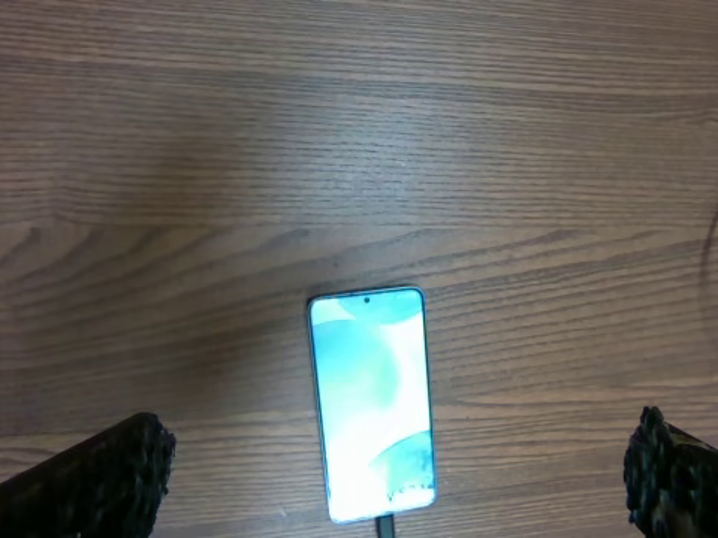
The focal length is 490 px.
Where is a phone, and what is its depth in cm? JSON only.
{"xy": [365, 323], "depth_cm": 30.9}
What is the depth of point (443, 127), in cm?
31.3
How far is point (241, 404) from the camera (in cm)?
30.8
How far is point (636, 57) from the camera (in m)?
0.339
